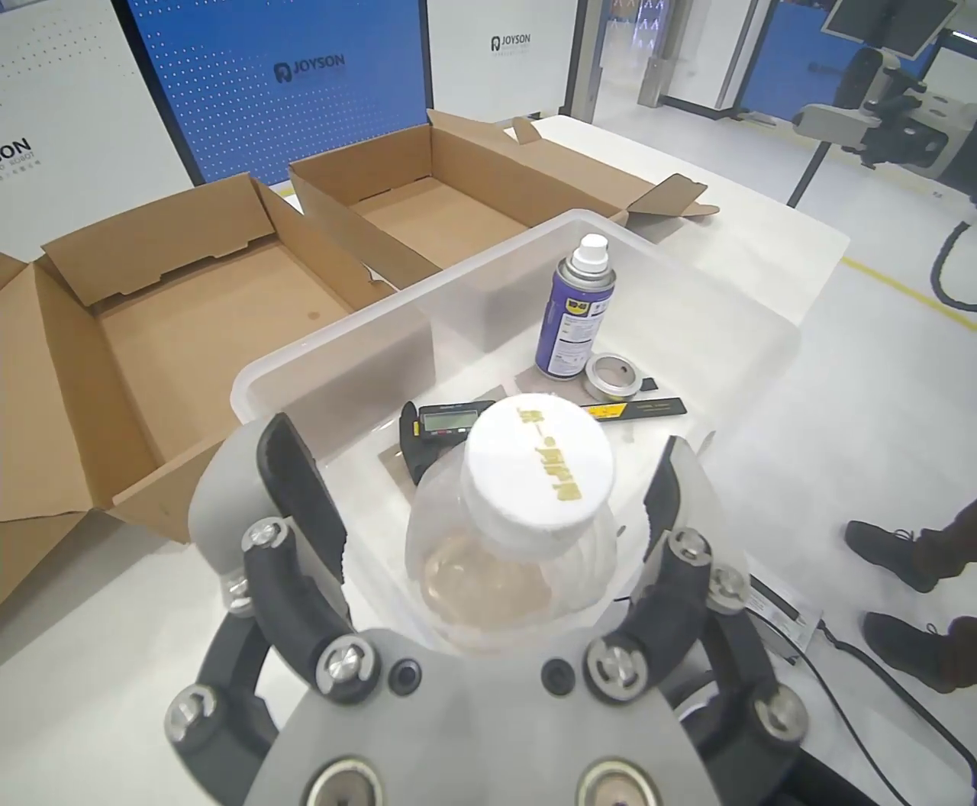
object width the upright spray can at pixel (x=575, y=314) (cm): 4
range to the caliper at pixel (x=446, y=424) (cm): 27
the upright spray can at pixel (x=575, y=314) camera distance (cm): 26
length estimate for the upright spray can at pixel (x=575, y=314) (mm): 116
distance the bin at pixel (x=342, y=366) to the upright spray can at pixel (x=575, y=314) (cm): 16
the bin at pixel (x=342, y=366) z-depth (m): 0.22
